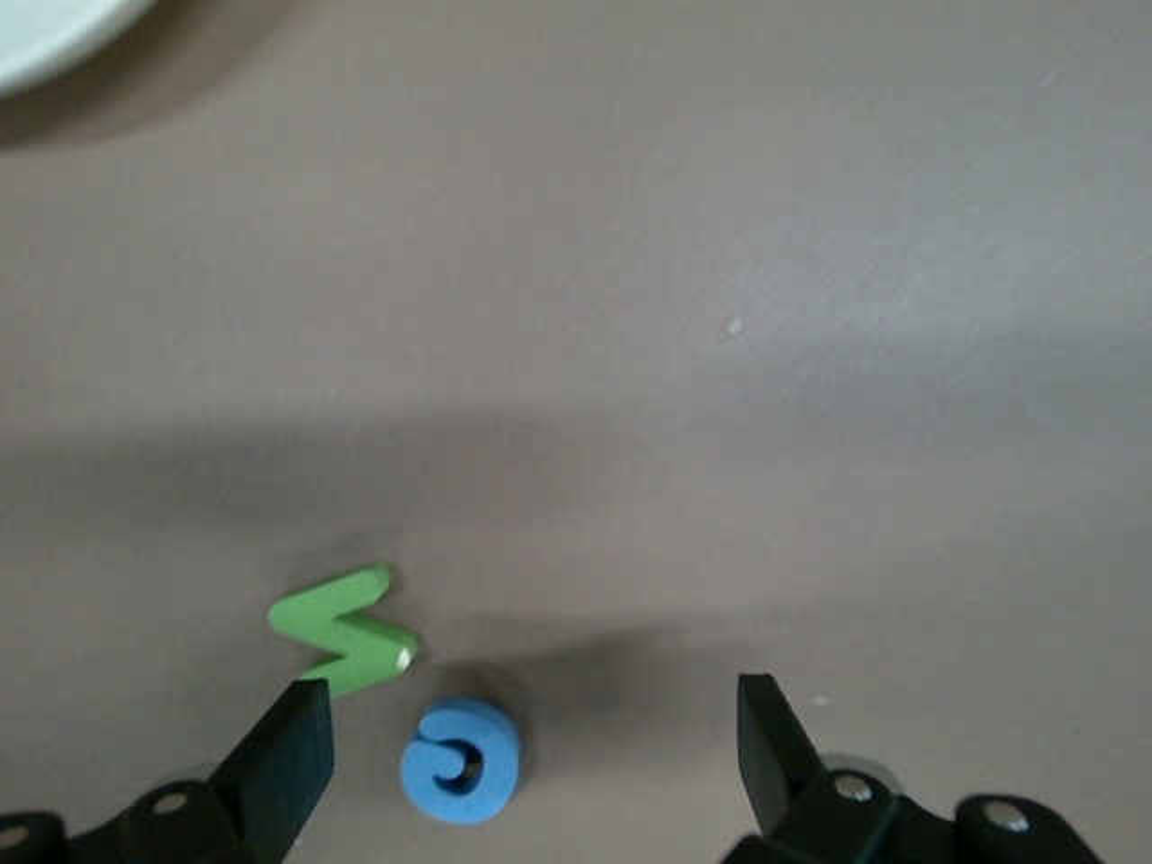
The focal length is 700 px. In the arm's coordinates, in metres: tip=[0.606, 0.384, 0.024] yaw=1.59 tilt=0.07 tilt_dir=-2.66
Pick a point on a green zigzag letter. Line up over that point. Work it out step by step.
Green zigzag letter: pixel (344, 627)
Where the gripper would land: (543, 647)
Gap right in the image ≈ -0.052 m
Gap up in the image ≈ 0.009 m
Image right, in the arm's axes = (cos(yaw), sin(yaw)) = (cos(1.59), sin(1.59)) = (-0.019, 1.000)
Image up, in the arm's axes = (-sin(yaw), cos(yaw)) = (-1.000, -0.019)
Move = gap right × image right + gap up × image up = -0.052 × (-0.019, 1.000) + 0.009 × (-1.000, -0.019) = (-0.008, -0.052) m
Target = tip + move = (0.606, 0.384) + (-0.008, -0.052) = (0.598, 0.332) m
Length of the move = √((-0.008)² + (-0.052)²) = 0.053 m
Lined up already (within 0.02 m)? 0.053 ≥ 0.02, so no
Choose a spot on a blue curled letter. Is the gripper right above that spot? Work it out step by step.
Blue curled letter: pixel (459, 762)
Where the gripper would land: (543, 647)
Gap right in the image ≈ -0.023 m
Gap up in the image ≈ -0.029 m
Image right, in the arm's axes = (cos(yaw), sin(yaw)) = (cos(1.59), sin(1.59)) = (-0.019, 1.000)
Image up, in the arm's axes = (-sin(yaw), cos(yaw)) = (-1.000, -0.019)
Move = gap right × image right + gap up × image up = -0.023 × (-0.019, 1.000) + (-0.029) × (-1.000, -0.019) = (0.029, -0.022) m
Target = tip + move = (0.606, 0.384) + (0.029, -0.022) = (0.635, 0.362) m
Length of the move = √(0.029² + (-0.022)²) = 0.036 m
Lined up (within 0.02 m)? 0.036 ≥ 0.02, so no
